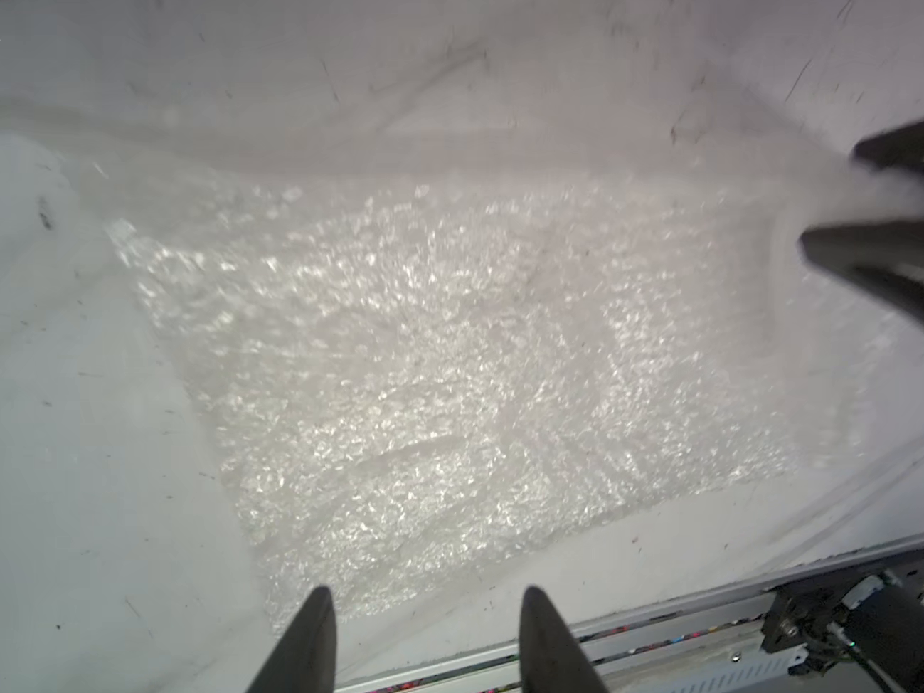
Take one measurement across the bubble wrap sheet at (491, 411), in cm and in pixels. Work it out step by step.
Physical span ≈ 20.6 cm
Edge pixels: (491, 173), (491, 563)
Span in the image = 563 - 173 = 390 px
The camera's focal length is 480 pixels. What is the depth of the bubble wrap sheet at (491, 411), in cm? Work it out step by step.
Depth = focal length * physical span / span in the image = 480 * 20.6 / 390 = 25.4 cm
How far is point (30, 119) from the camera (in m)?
0.158
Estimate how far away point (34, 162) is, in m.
0.162
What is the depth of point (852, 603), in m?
0.416
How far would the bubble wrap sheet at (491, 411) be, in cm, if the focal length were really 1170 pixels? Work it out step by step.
Depth = focal length * physical span / span in the image = 1170 * 20.6 / 390 = 61.8 cm
